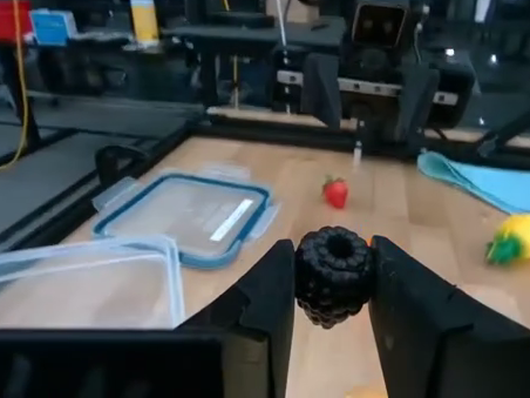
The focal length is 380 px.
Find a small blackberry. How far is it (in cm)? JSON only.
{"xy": [334, 264], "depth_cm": 9.6}
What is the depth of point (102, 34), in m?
2.00
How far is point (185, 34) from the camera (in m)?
1.03
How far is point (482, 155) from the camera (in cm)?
61.9
